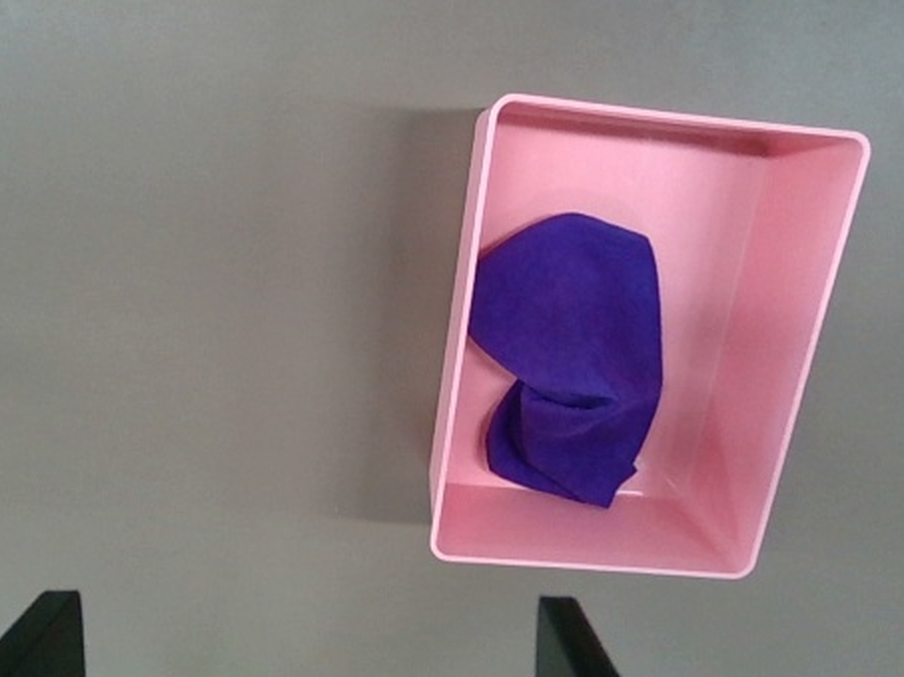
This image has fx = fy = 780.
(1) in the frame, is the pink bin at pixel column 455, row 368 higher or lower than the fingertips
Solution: higher
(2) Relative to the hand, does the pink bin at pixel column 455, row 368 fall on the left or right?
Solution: right
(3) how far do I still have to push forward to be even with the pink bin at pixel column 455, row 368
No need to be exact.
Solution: around 35cm
